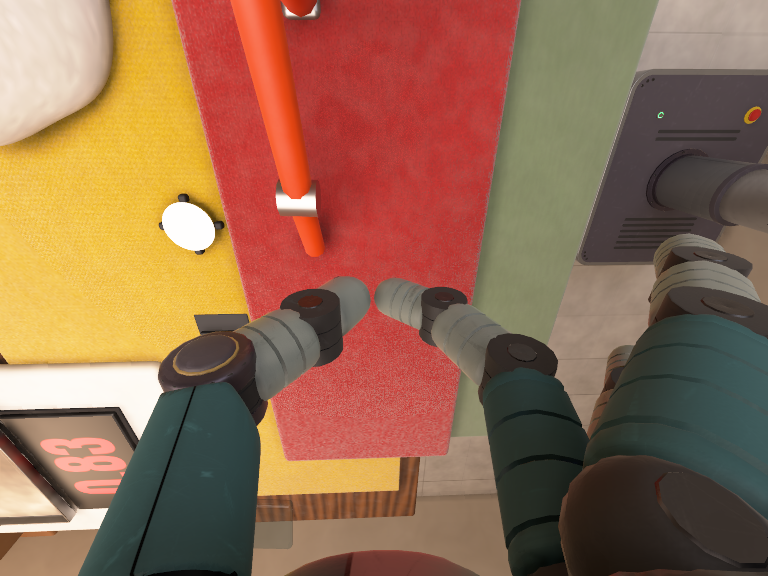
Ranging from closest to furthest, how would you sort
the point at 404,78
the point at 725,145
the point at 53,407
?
the point at 404,78
the point at 53,407
the point at 725,145

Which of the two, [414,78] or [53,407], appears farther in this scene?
[53,407]

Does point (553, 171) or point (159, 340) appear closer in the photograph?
point (553, 171)

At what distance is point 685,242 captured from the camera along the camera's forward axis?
15.2cm

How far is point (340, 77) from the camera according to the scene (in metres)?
0.501

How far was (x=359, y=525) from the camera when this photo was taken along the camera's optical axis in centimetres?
230.8

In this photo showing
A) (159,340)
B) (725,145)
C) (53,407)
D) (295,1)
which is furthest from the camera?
(725,145)

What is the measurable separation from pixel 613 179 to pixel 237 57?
1.164 metres

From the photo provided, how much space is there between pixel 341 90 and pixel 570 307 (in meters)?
1.615

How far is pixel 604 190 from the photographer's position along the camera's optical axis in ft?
3.557

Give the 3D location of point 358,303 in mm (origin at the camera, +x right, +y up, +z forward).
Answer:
(-15, -9, 183)

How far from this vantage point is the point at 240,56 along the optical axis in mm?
483

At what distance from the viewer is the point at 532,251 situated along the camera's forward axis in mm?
707

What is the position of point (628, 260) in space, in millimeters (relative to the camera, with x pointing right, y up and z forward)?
(951, 107, 1220)

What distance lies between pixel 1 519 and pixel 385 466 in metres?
1.279

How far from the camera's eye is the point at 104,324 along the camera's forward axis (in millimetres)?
755

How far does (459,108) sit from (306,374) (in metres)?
0.677

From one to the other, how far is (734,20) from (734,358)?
1.798 metres

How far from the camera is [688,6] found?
1069 millimetres

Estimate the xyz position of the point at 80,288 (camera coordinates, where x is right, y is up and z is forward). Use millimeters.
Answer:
(-684, -1, 707)

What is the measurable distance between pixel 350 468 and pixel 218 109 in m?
1.080

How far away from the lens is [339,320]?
0.548 feet

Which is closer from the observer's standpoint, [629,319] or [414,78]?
[414,78]
